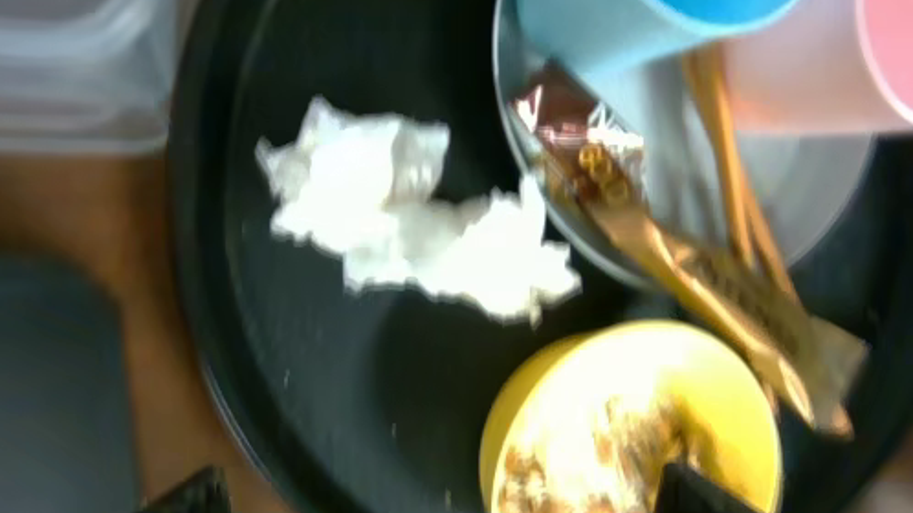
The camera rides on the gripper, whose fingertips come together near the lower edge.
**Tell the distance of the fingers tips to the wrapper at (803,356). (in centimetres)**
The gap is 18.3cm.

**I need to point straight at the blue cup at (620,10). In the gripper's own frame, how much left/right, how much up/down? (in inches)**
Move 2.0in right and 2.7in up.

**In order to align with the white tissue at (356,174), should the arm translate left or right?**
For the white tissue at (356,174), it's left.

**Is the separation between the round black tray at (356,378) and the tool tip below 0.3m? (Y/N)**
Y.

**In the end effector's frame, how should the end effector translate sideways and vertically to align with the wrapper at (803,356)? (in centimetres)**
It's 13.3cm right and 4.9cm down.

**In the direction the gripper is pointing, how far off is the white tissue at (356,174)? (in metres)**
0.115m in the pointing direction.

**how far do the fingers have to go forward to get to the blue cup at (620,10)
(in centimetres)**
About 12.4cm.

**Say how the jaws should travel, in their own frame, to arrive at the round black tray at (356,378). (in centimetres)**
Go 3.5cm left, 6.2cm down and 12.0cm forward.

